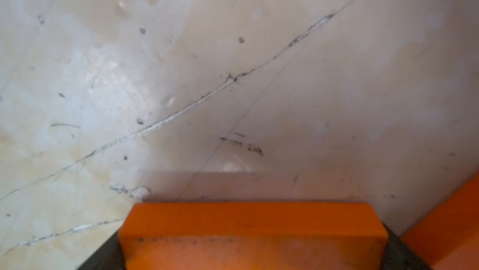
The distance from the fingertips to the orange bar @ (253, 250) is 16 millimeters.
